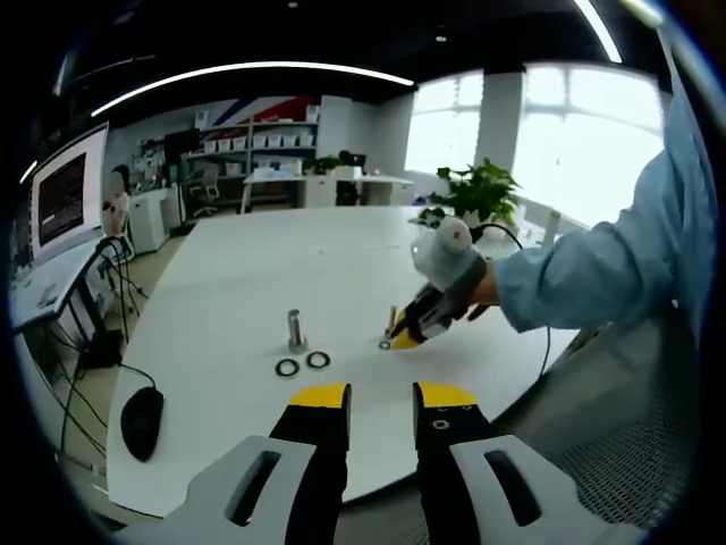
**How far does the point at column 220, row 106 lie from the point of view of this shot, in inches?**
138.5in

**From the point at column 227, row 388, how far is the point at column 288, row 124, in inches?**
224.5in

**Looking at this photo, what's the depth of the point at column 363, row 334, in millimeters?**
398mm

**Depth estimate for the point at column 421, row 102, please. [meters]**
3.613m

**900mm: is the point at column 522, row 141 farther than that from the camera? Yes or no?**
yes

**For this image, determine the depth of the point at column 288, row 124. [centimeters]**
433.8cm

